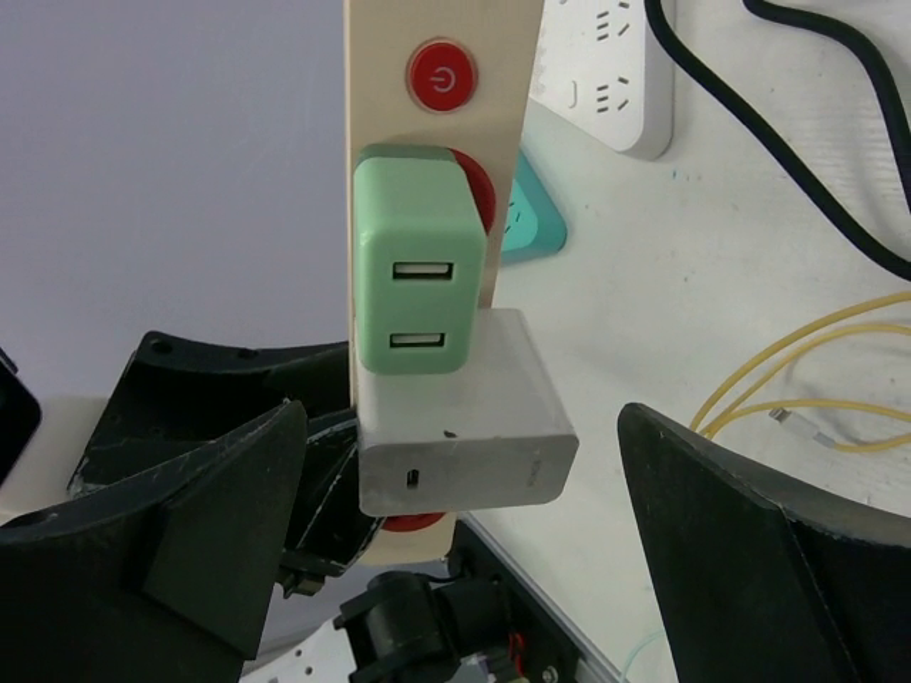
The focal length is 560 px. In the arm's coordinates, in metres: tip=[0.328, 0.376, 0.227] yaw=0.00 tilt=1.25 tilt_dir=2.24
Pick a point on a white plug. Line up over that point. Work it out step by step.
White plug: at (463, 427)
Where the gripper would land: (461, 417)
Gap right in the picture ≈ 0.014 m
Gap up in the picture ≈ 0.000 m
Picture right, in the arm's axes = (cos(yaw), sin(yaw)) = (cos(0.00), sin(0.00)) = (1.000, 0.000)
Picture up, in the arm's axes = (-sin(yaw), cos(yaw)) = (0.000, 1.000)
Move = gap right × picture right + gap up × picture up = 0.014 × (1.000, 0.000) + 0.000 × (0.000, 1.000) = (0.014, 0.000) m
New position = tip + move = (0.328, 0.376) + (0.014, 0.000) = (0.342, 0.376) m
Length of the move = √(0.014² + 0.000²) = 0.014 m
Already lined up (within 0.02 m)? 0.014 < 0.02, so yes
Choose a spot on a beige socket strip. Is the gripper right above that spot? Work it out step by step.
Beige socket strip: at (379, 86)
Where the gripper would land: (461, 417)
Gap right in the picture ≈ 0.007 m, after correcting for the viewing angle (in raw pixels, the point is left of the landing spot)
Gap up in the picture ≈ 0.080 m
Picture right, in the arm's axes = (cos(yaw), sin(yaw)) = (cos(0.00), sin(0.00)) = (1.000, 0.000)
Picture up, in the arm's axes = (-sin(yaw), cos(yaw)) = (0.000, 1.000)
Move = gap right × picture right + gap up × picture up = 0.007 × (1.000, 0.000) + 0.080 × (0.000, 1.000) = (0.007, 0.080) m
New position = tip + move = (0.328, 0.376) + (0.007, 0.080) = (0.335, 0.456) m
Length of the move = √(0.007² + 0.080²) = 0.080 m
Lined up (within 0.02 m)? 0.080 ≥ 0.02, so no
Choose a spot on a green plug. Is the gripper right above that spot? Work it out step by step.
Green plug: at (416, 256)
Where the gripper would land: (461, 417)
Gap right in the picture ≈ 0.028 m, after correcting for the viewing angle (in raw pixels, the point is left of the landing spot)
Gap up in the picture ≈ 0.038 m
Picture right, in the arm's axes = (cos(yaw), sin(yaw)) = (cos(0.00), sin(0.00)) = (1.000, 0.000)
Picture up, in the arm's axes = (-sin(yaw), cos(yaw)) = (0.000, 1.000)
Move = gap right × picture right + gap up × picture up = 0.028 × (1.000, 0.000) + 0.038 × (0.000, 1.000) = (0.028, 0.038) m
New position = tip + move = (0.328, 0.376) + (0.028, 0.038) = (0.356, 0.414) m
Length of the move = √(0.028² + 0.038²) = 0.047 m
Lined up (within 0.02 m)? 0.047 ≥ 0.02, so no
